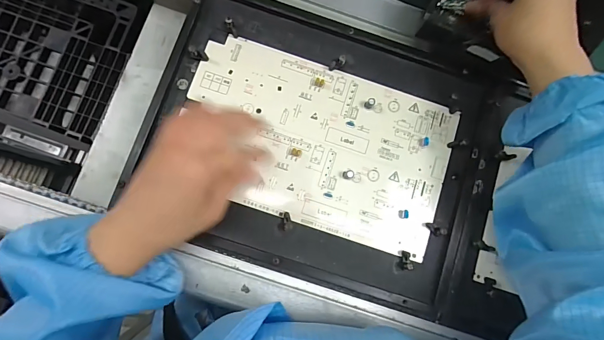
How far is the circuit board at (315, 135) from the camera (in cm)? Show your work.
Opposite edges: (186, 93), (444, 179)
True span ~ 29.3 cm
Span in pixels = sqrt((444 - 186)**2 + (179 - 93)**2) = 272 px
Focal length ~ 350 px
Depth = focal length * true span / span in pixels = 350 * 29.3 / 272 = 37.7 cm
